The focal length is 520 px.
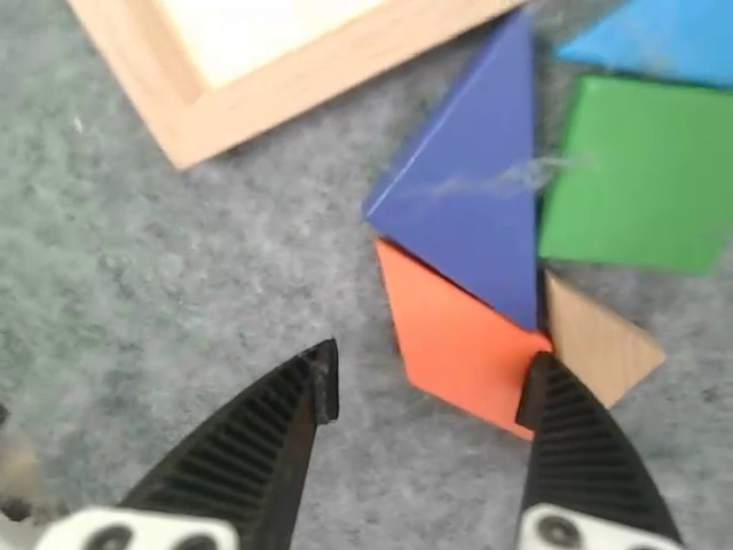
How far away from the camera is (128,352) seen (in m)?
0.132

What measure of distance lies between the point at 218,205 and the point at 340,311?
3.7 centimetres

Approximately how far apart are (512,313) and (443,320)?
15 millimetres

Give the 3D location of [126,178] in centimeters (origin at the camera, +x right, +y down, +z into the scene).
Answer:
(-5.0, -1.9, 11.2)

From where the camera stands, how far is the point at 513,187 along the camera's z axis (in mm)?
99

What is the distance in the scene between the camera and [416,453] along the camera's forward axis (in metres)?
0.142

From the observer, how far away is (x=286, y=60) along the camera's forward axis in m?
0.090

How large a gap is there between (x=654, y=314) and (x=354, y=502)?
3.74 inches

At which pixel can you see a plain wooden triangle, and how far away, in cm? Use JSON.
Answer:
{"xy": [598, 345], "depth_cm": 11.4}

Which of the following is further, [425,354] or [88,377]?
[88,377]

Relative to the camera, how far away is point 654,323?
0.397ft

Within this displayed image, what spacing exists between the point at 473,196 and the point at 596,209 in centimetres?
2.4

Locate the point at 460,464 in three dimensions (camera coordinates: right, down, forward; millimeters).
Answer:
(28, 54, 143)

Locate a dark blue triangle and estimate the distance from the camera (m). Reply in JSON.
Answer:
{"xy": [470, 219], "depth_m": 0.103}

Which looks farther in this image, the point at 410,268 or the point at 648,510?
the point at 410,268

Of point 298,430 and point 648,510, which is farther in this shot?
point 298,430

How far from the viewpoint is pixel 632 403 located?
0.132 m

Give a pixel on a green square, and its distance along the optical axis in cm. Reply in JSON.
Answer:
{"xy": [636, 172], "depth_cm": 9.7}

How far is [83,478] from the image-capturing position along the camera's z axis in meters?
0.153

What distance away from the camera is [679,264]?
0.105 metres
